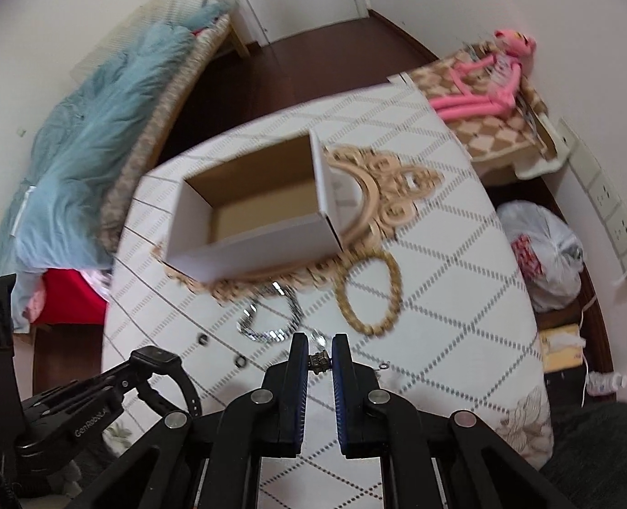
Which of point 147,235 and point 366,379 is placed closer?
point 366,379

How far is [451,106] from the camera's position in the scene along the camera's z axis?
0.629 metres

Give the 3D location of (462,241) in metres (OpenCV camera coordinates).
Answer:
(0.150, -0.015, 0.254)

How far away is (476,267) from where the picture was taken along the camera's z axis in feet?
0.782

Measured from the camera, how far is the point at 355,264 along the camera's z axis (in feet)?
0.917

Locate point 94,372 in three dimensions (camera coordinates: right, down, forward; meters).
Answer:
(-1.025, 0.528, 0.920)

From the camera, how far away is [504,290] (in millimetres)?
219

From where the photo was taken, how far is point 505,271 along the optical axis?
22.6 cm

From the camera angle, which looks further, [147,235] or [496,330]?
[147,235]

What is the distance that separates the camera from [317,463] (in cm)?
20.2

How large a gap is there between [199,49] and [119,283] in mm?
1269

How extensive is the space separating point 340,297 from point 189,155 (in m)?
0.416

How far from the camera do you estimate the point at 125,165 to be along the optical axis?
599mm

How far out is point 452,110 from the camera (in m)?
0.615

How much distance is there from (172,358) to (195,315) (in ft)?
0.426

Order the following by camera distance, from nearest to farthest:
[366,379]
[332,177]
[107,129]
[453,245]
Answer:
[366,379] < [453,245] < [332,177] < [107,129]

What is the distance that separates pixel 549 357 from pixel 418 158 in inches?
21.12

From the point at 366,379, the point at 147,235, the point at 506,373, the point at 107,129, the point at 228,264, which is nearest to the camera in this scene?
the point at 366,379

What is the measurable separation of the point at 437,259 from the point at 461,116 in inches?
23.05

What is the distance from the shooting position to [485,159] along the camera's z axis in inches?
21.45

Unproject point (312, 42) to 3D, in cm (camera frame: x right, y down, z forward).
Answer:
(-2.0, -158.1, 163.9)

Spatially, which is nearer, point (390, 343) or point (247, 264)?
point (390, 343)

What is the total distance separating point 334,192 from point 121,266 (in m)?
0.378
